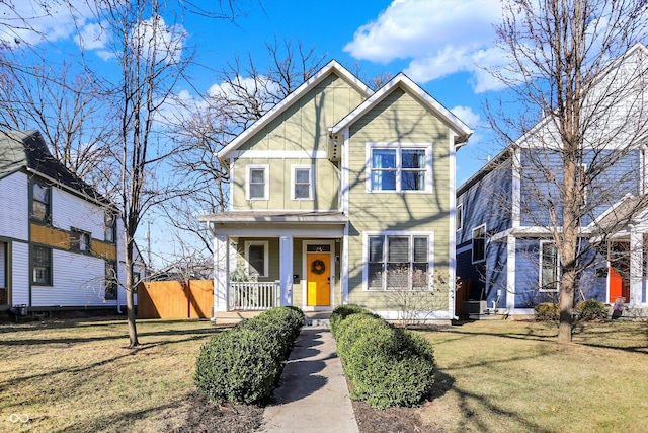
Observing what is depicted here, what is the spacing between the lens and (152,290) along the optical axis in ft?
62.0

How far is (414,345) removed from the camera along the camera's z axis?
590cm

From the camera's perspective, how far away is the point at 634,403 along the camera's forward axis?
572cm

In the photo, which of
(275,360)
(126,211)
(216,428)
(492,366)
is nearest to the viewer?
(216,428)

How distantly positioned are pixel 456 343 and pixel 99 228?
62.9 feet

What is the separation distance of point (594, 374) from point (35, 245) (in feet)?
61.5

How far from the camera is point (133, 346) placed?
9078 mm

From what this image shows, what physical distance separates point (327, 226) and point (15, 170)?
1154 cm

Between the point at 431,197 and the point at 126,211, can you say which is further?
the point at 431,197

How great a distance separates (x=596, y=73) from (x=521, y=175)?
2.65m

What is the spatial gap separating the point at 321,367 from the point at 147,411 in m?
3.23

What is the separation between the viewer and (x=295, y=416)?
521cm

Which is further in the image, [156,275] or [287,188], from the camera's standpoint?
[287,188]

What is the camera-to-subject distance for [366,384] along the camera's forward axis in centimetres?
553

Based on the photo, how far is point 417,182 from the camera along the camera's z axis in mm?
13641

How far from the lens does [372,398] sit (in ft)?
17.9

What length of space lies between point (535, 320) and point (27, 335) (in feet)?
48.7

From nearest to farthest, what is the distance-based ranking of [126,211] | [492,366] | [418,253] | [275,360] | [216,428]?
[216,428] < [275,360] < [492,366] < [126,211] < [418,253]

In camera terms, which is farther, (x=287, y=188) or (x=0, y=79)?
(x=287, y=188)

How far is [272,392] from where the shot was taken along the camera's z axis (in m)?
6.05

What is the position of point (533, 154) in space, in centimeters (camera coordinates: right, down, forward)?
(598, -177, 1263)

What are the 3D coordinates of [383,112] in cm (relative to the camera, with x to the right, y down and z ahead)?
(183, -322, 1366)

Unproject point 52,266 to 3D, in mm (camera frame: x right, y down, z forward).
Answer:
(-11312, 2064, 18391)
